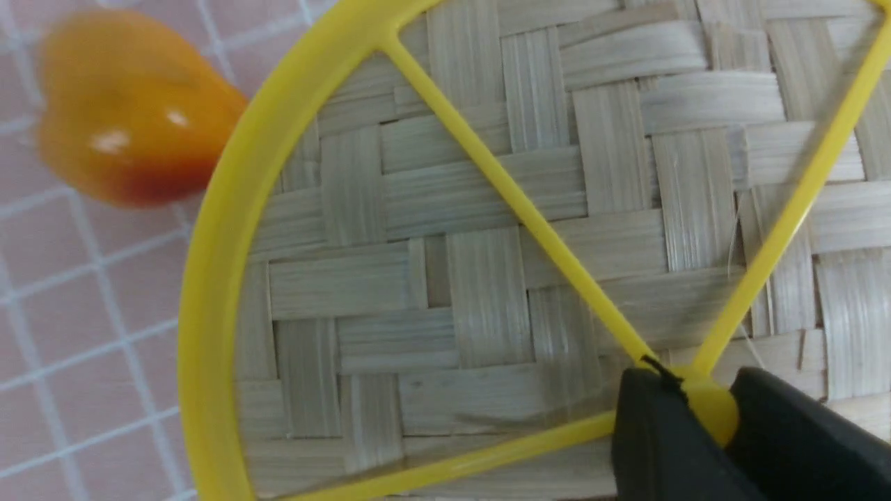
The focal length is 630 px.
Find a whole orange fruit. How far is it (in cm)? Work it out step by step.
Location: (118, 111)
Edges: (84, 194), (166, 27)
Span in the image = √((166 − 84)² + (194 − 27)²) = 186 px
Actual span ≈ 8.0 cm
Depth = focal length × actual span ÷ span in the image = 630 × 8.0 ÷ 186 = 27.1 cm
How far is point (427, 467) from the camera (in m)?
0.134
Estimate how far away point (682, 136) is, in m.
0.130
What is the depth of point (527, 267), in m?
0.133
